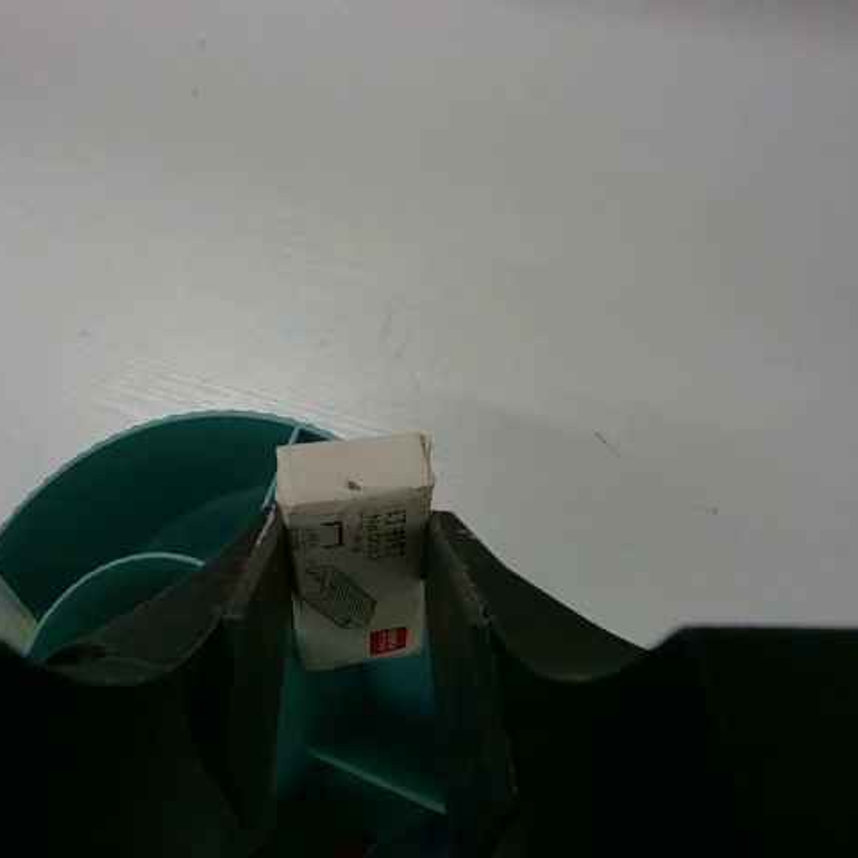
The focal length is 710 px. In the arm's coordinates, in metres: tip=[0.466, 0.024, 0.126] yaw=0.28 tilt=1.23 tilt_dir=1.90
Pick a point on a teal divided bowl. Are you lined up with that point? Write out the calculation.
Teal divided bowl: pixel (158, 499)
Where the gripper would land if it went straight down: (356, 524)
Error right in the picture ≈ -0.077 m
Error up in the picture ≈ 0.026 m
Picture right, in the arm's axes = (cos(yaw), sin(yaw)) = (cos(0.28), sin(0.28)) = (0.961, 0.276)
Picture up, in the arm's axes = (-sin(yaw), cos(yaw)) = (-0.276, 0.961)
Move = error right * picture right + error up * picture up = -0.077 * (0.961, 0.276) + 0.026 * (-0.276, 0.961) = (-0.081, 0.004) m
Target = tip + move = (0.466, 0.024) + (-0.081, 0.004) = (0.385, 0.028) m
Distance to move = sqrt((-0.081)^2 + 0.004^2) = 0.081 m
Lined up (within 0.02 m)? 0.081 >= 0.02, so no
